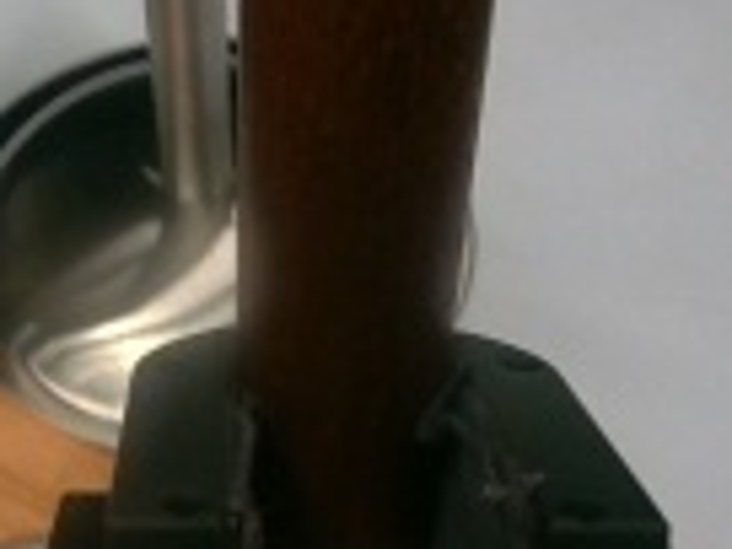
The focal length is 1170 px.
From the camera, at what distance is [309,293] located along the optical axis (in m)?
0.088

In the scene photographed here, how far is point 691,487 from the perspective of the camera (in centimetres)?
28.7

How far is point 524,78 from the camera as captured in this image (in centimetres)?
36.9

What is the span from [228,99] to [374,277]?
219 mm

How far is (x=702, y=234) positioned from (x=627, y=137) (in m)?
0.039

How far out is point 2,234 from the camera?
12.36 inches

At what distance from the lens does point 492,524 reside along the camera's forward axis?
82 millimetres

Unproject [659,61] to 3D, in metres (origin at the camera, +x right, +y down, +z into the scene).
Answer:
(0.087, -0.064, 0.378)

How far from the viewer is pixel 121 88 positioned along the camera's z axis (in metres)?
0.351

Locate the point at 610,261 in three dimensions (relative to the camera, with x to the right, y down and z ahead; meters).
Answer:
(0.065, -0.003, 0.329)

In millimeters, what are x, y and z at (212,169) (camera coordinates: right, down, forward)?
(-41, -27, 311)

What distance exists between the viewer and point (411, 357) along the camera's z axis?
0.300ft

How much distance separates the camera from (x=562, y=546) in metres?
0.075

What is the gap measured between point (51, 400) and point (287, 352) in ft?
0.678

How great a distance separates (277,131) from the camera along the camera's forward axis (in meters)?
0.084
